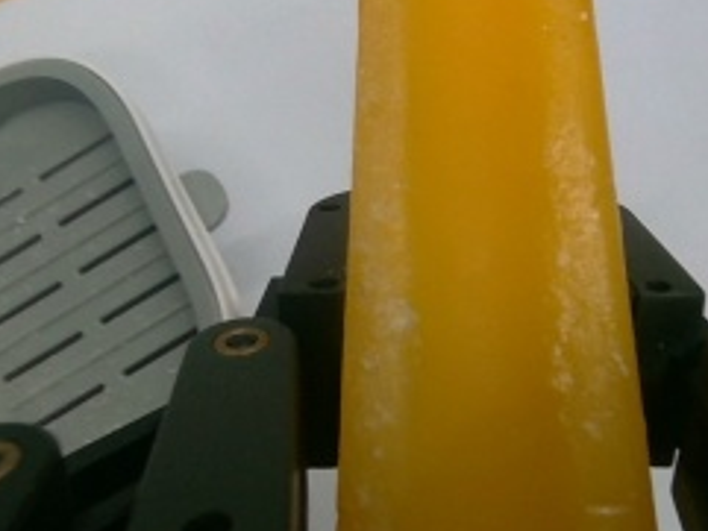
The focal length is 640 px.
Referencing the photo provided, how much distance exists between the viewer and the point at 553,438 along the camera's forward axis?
6.7 cm

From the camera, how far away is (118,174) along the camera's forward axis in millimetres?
194

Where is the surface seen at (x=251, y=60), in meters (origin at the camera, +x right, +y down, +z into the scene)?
(-0.040, -0.081, 0.255)

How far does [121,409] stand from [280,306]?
0.110 metres

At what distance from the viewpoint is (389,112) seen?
0.269 ft

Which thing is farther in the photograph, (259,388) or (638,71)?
(638,71)

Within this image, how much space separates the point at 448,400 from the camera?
0.229ft

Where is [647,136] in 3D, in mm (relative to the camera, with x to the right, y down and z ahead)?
(117, -52, 243)

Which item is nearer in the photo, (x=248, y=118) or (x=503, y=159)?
(x=503, y=159)

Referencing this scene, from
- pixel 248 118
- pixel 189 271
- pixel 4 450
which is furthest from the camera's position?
pixel 248 118

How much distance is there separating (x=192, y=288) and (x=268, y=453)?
0.119 m

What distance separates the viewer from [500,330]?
0.235 feet

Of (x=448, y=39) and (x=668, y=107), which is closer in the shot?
(x=448, y=39)

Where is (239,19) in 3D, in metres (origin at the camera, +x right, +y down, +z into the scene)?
(-0.045, -0.099, 0.261)

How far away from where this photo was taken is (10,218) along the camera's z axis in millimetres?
198

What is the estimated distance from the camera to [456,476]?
6.7cm

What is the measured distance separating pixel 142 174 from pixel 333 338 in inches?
4.63

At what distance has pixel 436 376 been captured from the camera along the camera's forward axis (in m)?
0.071

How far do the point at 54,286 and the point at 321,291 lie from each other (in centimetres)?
13.2

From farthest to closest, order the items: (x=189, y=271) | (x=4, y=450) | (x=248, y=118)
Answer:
(x=248, y=118)
(x=189, y=271)
(x=4, y=450)

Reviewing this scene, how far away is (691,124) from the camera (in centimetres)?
24.4

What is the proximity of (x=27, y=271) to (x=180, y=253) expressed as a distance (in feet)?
0.160
